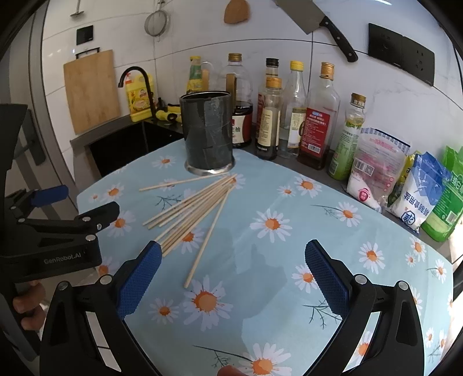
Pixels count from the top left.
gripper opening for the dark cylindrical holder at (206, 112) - 97 millimetres
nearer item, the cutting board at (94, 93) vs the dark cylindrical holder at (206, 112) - the dark cylindrical holder
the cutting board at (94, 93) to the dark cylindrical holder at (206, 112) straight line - 694 millimetres
